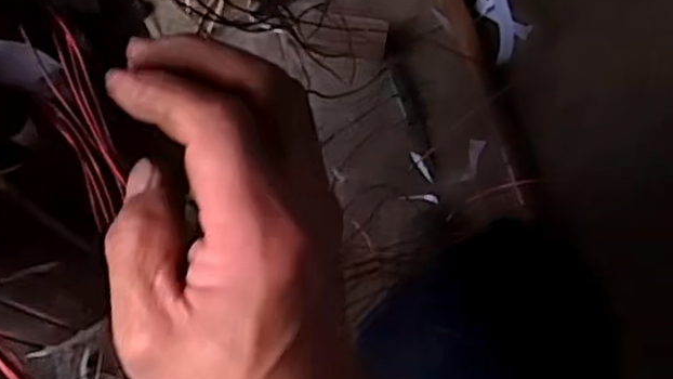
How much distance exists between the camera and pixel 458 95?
0.970 m

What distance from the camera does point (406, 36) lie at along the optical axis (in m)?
1.008

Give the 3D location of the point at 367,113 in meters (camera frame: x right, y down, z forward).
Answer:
(0.041, -0.101, 0.983)

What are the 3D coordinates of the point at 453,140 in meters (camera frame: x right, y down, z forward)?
(0.150, -0.063, 0.948)

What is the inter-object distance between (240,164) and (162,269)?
1.68 inches

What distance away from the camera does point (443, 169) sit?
938 millimetres

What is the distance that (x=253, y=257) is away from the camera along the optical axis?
0.222m

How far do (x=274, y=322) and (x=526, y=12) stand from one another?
1023 millimetres

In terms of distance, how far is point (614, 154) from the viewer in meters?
1.151

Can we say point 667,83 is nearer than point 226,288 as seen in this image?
No

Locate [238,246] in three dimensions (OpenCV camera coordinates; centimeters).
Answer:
(-2.8, 1.6, 22.2)

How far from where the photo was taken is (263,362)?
228 millimetres

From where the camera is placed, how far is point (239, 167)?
224 millimetres

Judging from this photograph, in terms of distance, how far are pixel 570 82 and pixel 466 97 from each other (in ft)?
1.000

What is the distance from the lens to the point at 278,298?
22.6 centimetres

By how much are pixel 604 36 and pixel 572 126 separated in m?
0.151

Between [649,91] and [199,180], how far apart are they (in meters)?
1.031

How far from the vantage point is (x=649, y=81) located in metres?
1.109
